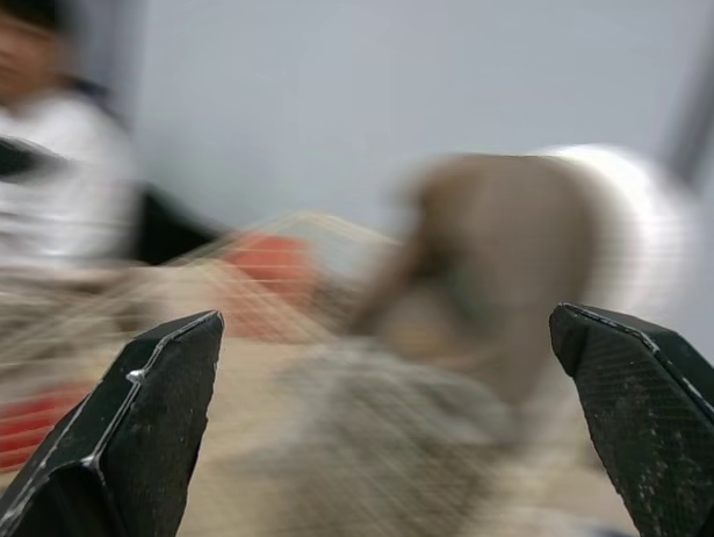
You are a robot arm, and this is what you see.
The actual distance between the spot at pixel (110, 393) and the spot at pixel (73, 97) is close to 1.013m.
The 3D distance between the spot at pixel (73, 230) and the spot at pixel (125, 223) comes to 0.094m.
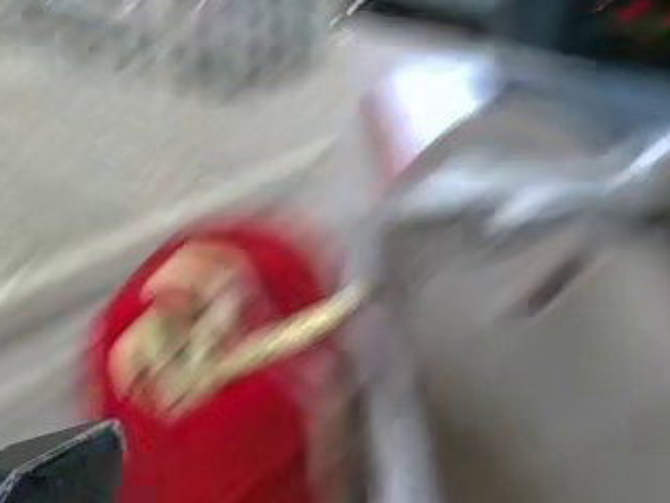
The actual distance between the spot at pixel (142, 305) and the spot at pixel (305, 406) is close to 0.048m.
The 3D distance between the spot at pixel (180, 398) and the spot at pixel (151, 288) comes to 0.035m.
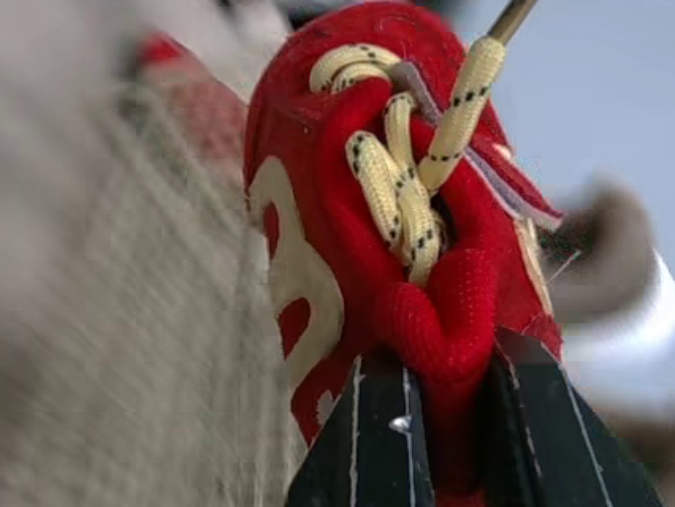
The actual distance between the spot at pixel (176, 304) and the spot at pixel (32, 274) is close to 0.101m.
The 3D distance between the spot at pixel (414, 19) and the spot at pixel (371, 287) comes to 0.088m.
